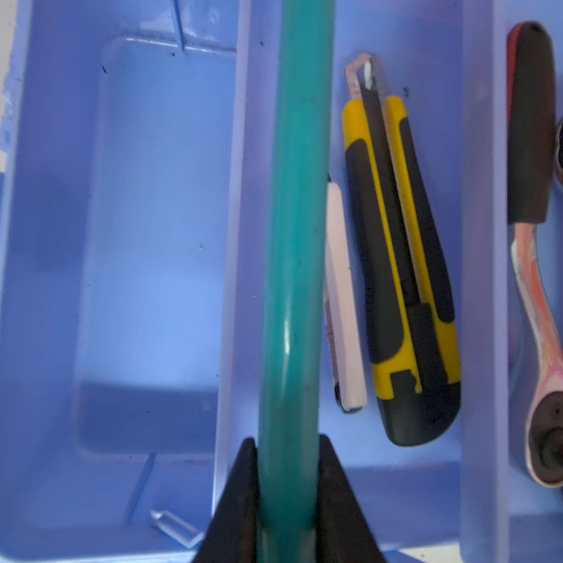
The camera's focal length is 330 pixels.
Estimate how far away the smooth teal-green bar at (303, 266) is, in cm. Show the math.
Real span ≈ 1.1 cm
Endpoints: (267, 265), (323, 267)
Span in pixels = sqrt((323 - 267)^2 + (267 - 265)^2) = 56 px
Depth = focal length * real span / span in pixels = 330 * 1.1 / 56 = 6.5 cm
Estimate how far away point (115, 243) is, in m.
0.21
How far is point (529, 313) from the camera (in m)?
0.12
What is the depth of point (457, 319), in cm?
14.2
